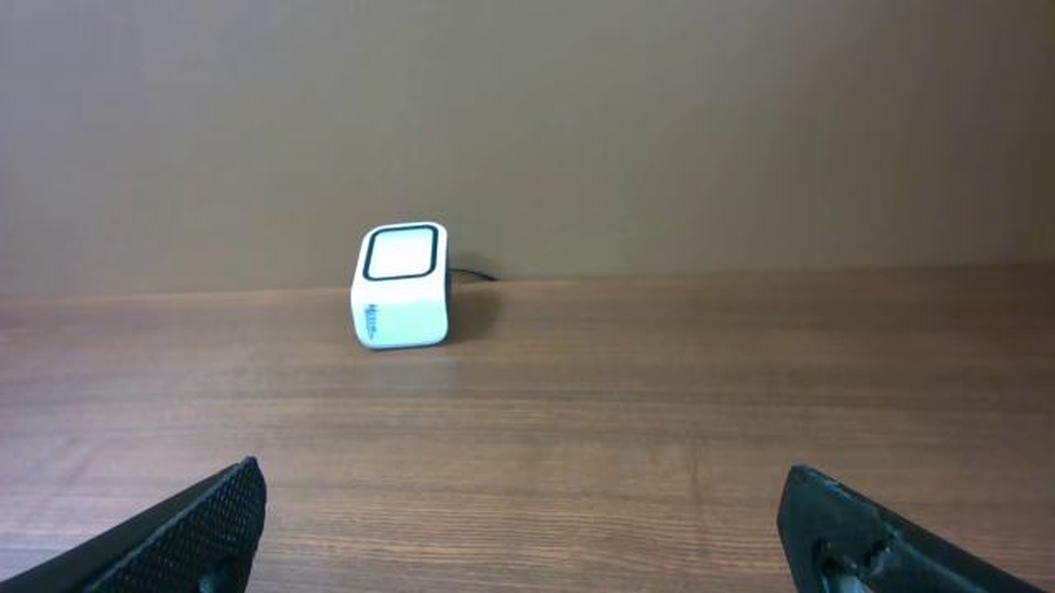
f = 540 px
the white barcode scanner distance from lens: 505 millimetres
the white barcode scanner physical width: 94 millimetres
